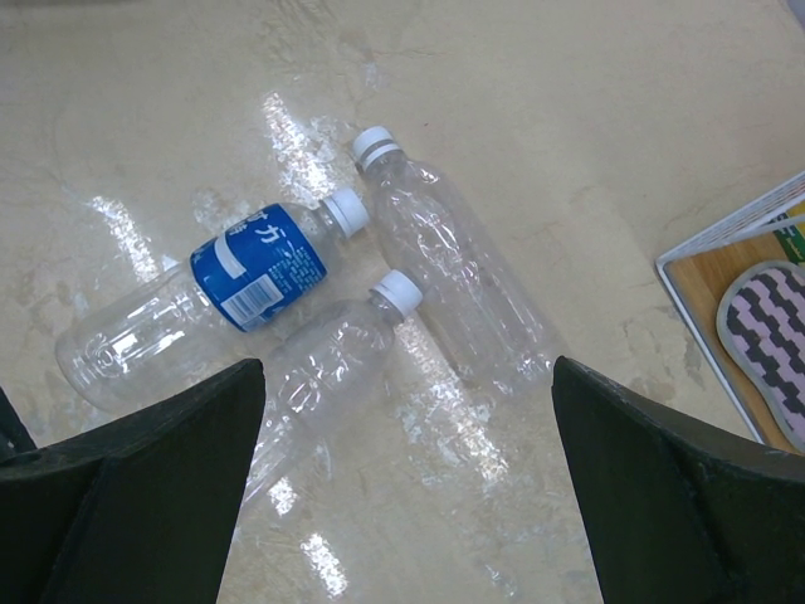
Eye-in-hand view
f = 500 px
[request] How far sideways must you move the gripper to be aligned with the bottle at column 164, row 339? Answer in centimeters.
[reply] 15.3 centimeters to the left.
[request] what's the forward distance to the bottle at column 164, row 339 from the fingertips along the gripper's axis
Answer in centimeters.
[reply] Approx. 9.9 centimeters.
